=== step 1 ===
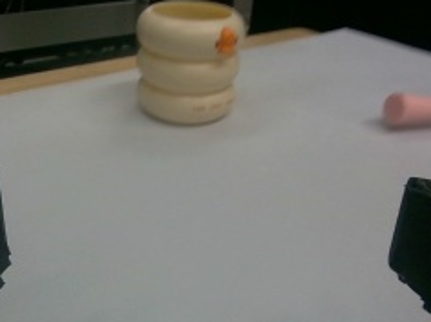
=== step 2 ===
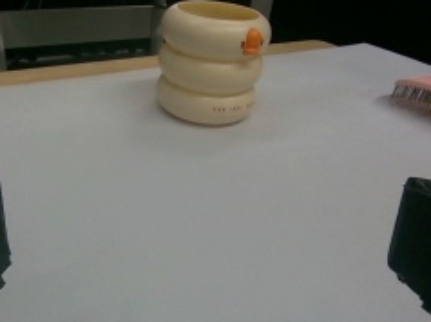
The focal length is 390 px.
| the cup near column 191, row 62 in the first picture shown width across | 9.6 centimetres |
